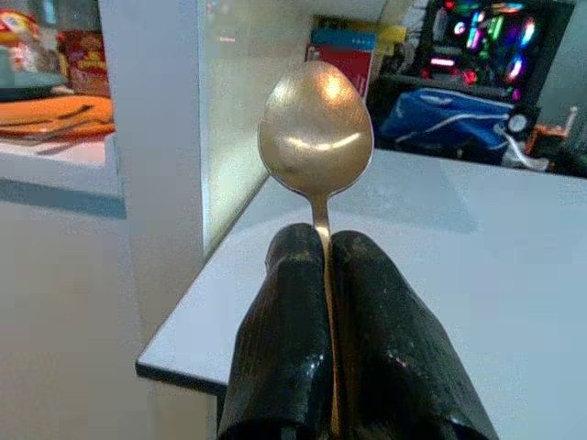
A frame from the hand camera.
camera-to-spoon near 316,128 distance:
126 mm
spatial distance the spoon near 316,128 to the blue bag near 451,112:
833 mm
the blue bag near 451,112 observed depth:
852 mm
closest to lens, the point at 562,377 or the point at 143,308:
the point at 562,377
the point at 344,127 → the point at 396,114 length:
840 mm
